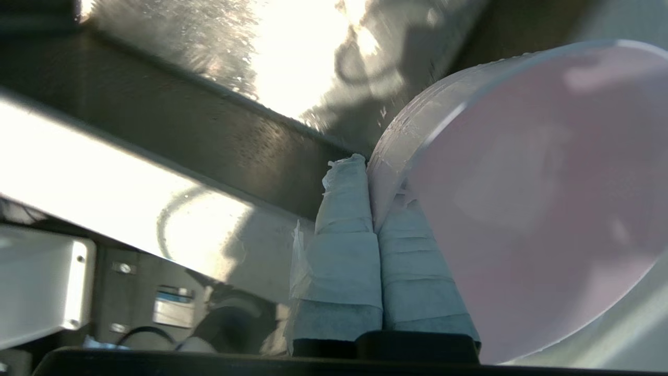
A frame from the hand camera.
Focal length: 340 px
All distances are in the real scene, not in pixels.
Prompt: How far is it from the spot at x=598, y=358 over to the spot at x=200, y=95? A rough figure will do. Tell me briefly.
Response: approx 512mm

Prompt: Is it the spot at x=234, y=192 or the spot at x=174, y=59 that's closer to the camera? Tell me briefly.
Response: Should be the spot at x=234, y=192.

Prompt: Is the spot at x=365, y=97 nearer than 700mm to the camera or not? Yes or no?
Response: Yes.

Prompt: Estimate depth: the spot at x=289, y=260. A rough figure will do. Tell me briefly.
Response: Looks like 325mm.

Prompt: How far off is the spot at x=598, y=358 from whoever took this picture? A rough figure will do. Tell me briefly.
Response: About 293mm.

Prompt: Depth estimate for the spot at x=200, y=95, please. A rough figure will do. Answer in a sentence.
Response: I'd say 443mm.

